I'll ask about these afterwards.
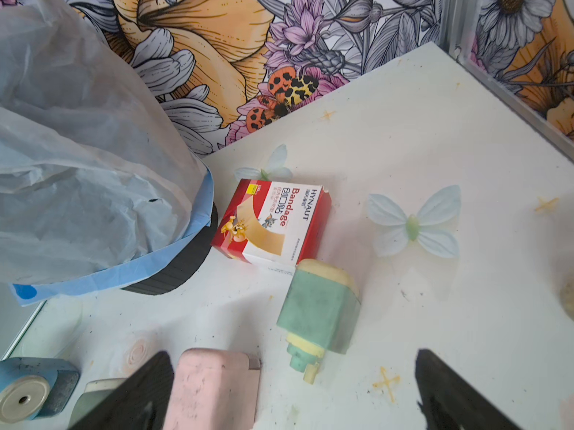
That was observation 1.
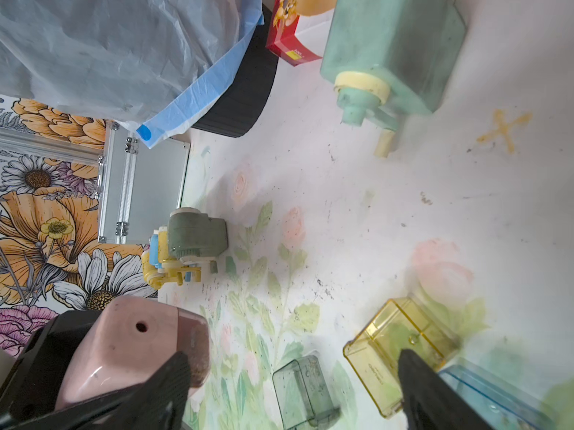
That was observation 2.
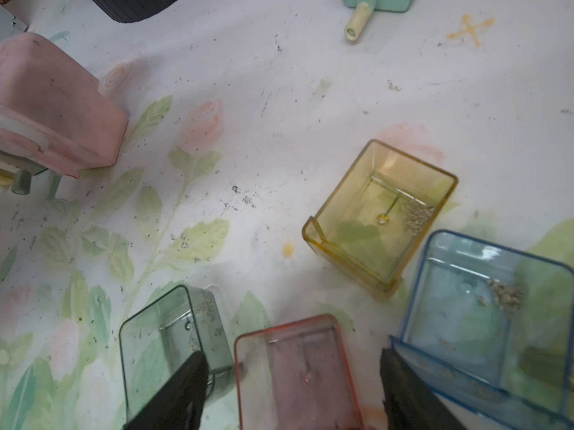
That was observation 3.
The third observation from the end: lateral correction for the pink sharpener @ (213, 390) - Left.
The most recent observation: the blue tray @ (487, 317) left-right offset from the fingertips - 88 mm right.
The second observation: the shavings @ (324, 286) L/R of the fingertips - Right.
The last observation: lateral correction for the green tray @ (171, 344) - Left.
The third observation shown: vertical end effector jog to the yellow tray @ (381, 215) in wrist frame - 28 mm up.
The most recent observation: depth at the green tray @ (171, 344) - 157 mm.
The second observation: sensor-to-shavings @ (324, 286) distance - 249 mm.
